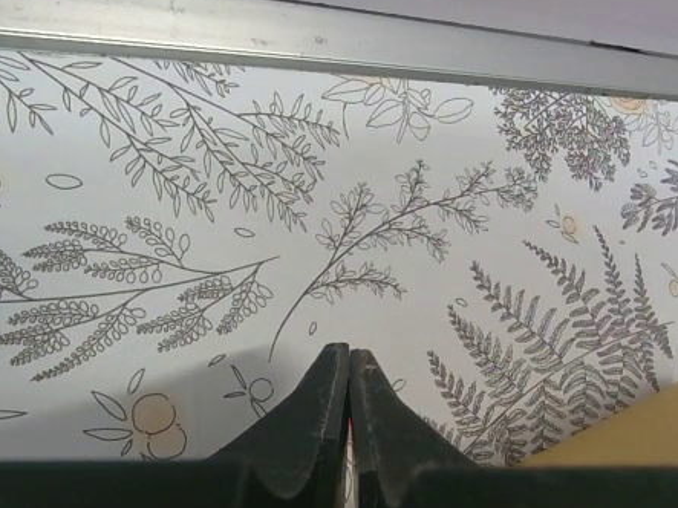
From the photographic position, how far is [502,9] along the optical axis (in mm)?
249

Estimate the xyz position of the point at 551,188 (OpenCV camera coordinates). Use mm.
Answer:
(85, -26, 238)

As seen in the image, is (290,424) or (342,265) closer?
(290,424)

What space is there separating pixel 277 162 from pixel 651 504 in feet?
0.518

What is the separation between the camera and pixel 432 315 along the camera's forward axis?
0.649 feet

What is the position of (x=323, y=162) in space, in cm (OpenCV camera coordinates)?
(-0.5, -2.8, 18.8)

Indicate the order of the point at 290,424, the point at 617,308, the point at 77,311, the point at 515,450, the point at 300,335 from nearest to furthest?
the point at 290,424
the point at 77,311
the point at 300,335
the point at 515,450
the point at 617,308

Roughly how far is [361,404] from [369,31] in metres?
0.167

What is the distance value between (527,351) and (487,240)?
4.3 cm

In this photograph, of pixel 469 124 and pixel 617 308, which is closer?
pixel 469 124

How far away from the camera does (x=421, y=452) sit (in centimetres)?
8.1

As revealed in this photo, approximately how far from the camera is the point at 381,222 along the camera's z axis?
19.4 cm

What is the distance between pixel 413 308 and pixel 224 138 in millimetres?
79

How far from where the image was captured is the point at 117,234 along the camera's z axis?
0.502 ft

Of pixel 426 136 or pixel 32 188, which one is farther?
pixel 426 136

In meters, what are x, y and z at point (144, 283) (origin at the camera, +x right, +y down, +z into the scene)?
(-0.050, 0.008, 0.154)

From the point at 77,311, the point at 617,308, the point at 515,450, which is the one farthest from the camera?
the point at 617,308

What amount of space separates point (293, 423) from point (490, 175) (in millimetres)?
154

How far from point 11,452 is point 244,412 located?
0.182ft

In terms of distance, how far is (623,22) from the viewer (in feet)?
0.927

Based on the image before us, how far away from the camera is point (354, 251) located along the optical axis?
187 mm

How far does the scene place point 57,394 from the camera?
0.458 feet

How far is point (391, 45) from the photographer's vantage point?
23.1cm
